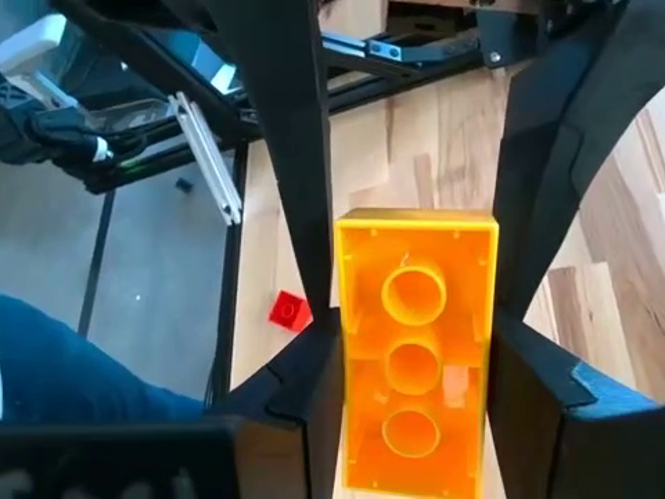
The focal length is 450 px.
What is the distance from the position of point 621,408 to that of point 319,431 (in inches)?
1.77

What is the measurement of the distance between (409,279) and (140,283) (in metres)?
1.961

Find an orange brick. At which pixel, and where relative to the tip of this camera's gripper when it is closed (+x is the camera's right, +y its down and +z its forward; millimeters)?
(413, 352), offset (-1, 4, -11)

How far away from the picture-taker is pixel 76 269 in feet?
7.009

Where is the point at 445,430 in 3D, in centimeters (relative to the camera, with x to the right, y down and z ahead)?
(2.5, 4.1, 9.9)

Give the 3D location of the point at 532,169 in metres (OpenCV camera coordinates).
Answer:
(0.046, -0.018, 0.100)

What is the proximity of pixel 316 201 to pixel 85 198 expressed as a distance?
2508 mm

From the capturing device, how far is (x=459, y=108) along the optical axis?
438mm

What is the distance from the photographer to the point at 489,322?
0.092 meters

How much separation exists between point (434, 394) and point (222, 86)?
49.8 cm

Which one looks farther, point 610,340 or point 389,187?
point 389,187

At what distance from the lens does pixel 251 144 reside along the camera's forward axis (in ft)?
1.865

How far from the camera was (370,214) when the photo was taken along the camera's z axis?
0.318ft

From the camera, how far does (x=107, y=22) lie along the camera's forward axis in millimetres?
405

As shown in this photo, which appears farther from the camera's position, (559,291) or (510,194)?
(559,291)

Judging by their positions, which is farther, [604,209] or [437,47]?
[437,47]

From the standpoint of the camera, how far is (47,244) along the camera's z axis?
7.625ft

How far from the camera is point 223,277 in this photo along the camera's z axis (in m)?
0.520
